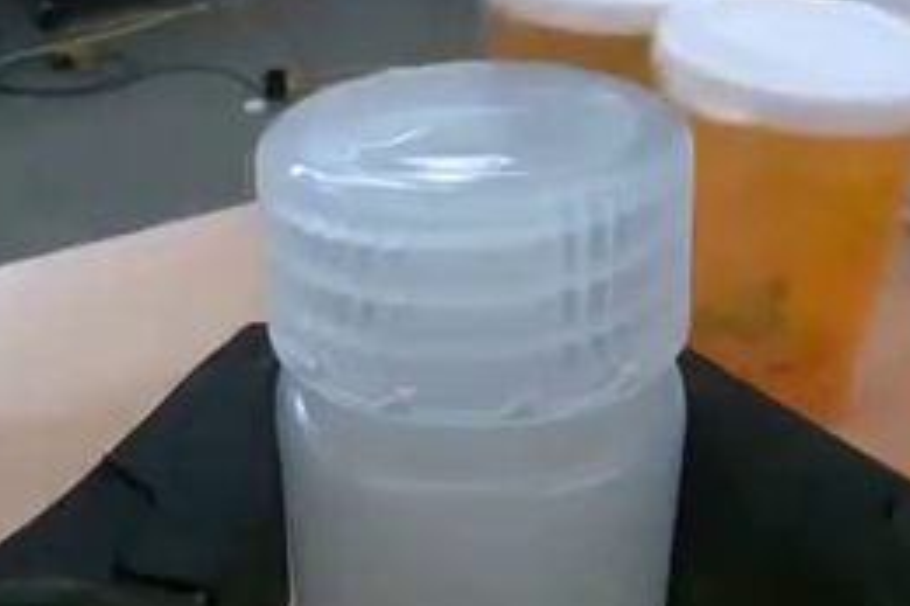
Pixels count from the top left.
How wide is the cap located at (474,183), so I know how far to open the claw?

32 millimetres

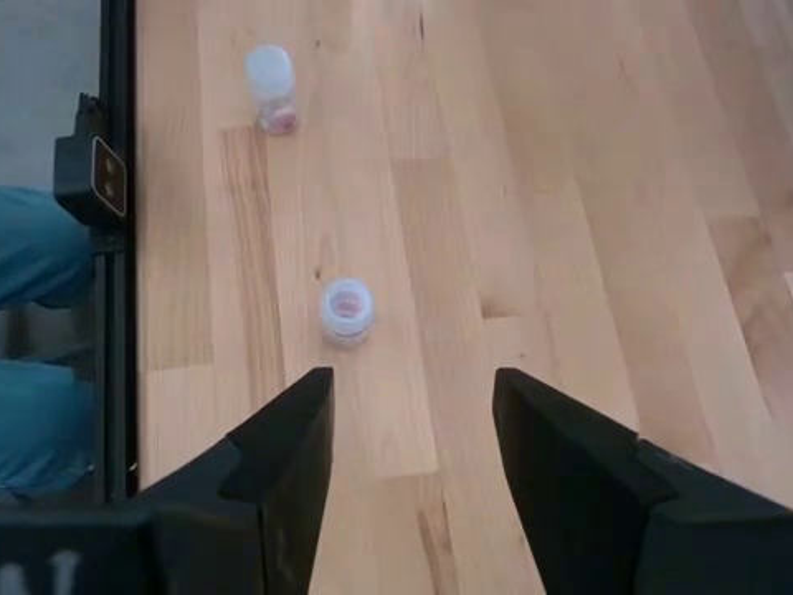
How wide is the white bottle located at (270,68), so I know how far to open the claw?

29 millimetres

